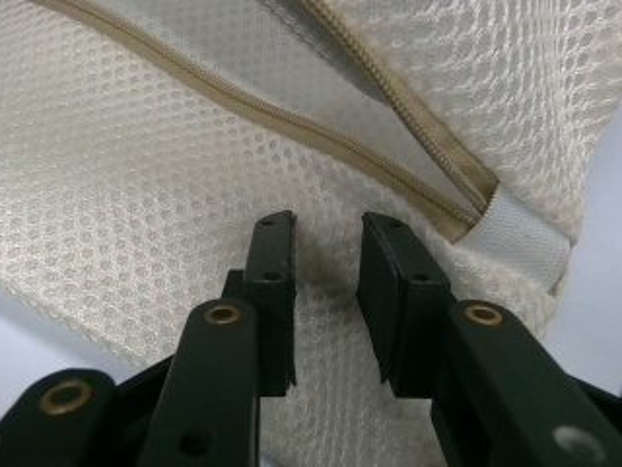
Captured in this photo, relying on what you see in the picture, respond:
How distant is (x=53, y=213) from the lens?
0.11m

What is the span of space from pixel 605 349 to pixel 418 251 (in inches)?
3.62

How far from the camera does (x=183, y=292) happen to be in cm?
10.2

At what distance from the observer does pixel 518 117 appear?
0.351ft

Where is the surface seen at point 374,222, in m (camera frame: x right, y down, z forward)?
(0.014, -0.002, 0.097)

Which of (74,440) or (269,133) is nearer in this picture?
(74,440)

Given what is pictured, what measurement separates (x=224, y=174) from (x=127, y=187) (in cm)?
2.7

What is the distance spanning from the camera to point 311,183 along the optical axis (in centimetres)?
11.3

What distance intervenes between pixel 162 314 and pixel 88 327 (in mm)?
17

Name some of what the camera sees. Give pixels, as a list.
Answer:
- mesh (123, 146)

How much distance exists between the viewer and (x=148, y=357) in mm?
97

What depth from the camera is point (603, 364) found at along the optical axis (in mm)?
133

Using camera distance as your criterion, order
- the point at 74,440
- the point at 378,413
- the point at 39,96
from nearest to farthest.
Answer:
the point at 74,440 → the point at 378,413 → the point at 39,96

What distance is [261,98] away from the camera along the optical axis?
4.66 inches

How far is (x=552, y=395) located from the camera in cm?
5.5

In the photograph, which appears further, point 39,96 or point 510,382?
point 39,96

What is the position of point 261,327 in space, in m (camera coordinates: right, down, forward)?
(-0.009, 0.017, 0.075)

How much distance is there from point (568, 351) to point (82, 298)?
0.14m
